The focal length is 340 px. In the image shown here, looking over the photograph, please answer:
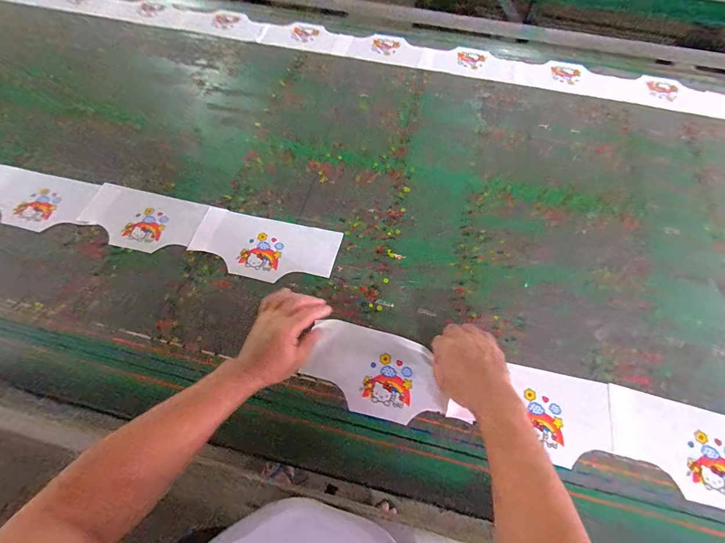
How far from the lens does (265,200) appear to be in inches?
28.03

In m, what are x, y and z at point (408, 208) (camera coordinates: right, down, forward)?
(0.095, -0.132, 0.720)

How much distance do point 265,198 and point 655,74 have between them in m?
1.11

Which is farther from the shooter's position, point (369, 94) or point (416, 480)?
point (369, 94)

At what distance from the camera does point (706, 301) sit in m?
0.62

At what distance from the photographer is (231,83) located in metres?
0.89

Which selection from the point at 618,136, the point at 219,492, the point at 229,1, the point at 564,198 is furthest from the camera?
the point at 229,1

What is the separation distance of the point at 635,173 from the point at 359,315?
698mm

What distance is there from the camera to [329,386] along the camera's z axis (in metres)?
0.56

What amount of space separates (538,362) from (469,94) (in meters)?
0.68

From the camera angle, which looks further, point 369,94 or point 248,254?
point 369,94

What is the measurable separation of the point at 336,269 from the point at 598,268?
1.639 feet

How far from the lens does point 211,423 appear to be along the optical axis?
0.44 meters

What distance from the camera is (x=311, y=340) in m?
0.54

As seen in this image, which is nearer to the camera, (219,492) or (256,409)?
(219,492)

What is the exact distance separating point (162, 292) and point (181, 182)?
10.91 inches

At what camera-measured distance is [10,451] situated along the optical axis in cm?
124.7

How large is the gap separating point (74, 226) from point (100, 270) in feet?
0.41

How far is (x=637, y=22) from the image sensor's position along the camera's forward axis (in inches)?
52.64

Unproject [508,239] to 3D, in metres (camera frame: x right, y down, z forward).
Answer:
(0.290, -0.064, 0.686)

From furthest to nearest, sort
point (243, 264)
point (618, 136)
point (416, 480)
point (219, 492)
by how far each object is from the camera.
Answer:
1. point (618, 136)
2. point (243, 264)
3. point (416, 480)
4. point (219, 492)

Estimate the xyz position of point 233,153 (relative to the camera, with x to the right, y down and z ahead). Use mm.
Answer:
(-300, -276, 802)

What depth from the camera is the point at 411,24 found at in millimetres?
1040
